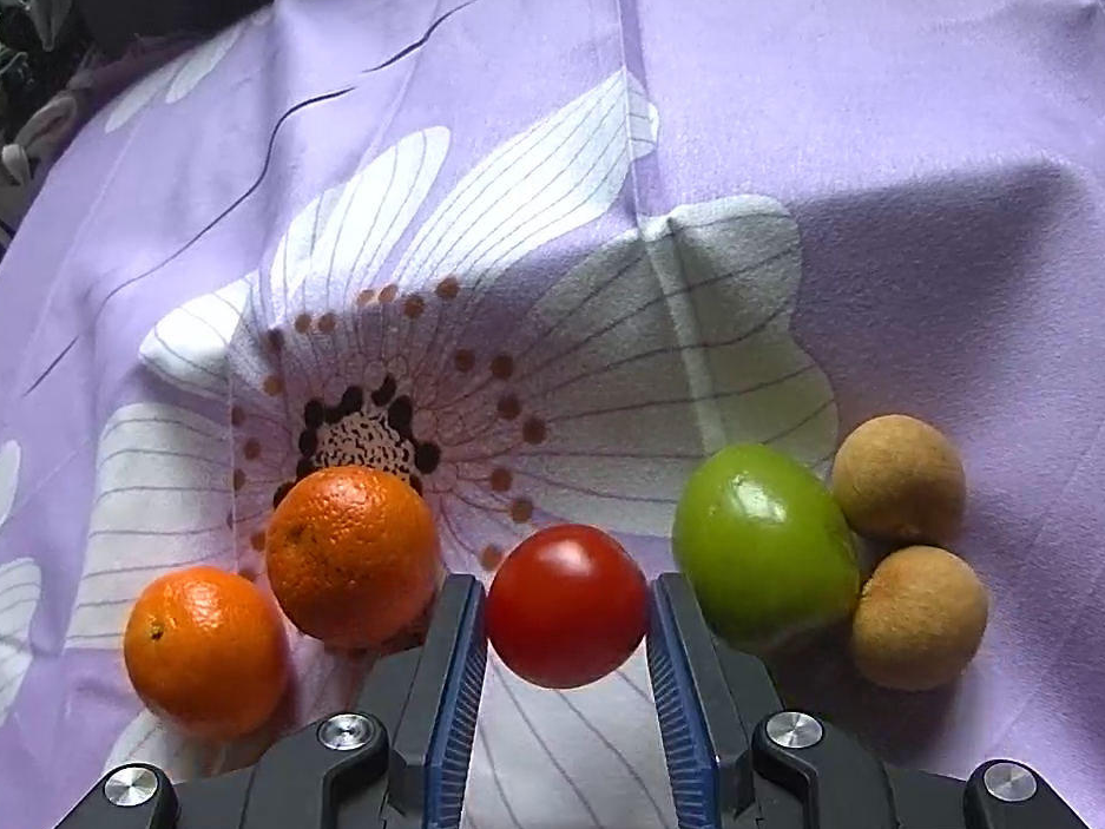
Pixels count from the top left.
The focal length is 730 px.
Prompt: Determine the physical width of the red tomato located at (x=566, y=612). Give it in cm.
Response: 2.7 cm

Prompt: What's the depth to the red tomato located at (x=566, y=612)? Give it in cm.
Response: 11.1 cm

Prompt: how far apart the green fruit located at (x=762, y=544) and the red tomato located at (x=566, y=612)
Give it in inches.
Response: 1.4 in

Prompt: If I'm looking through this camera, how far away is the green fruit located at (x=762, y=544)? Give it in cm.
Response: 11.9 cm

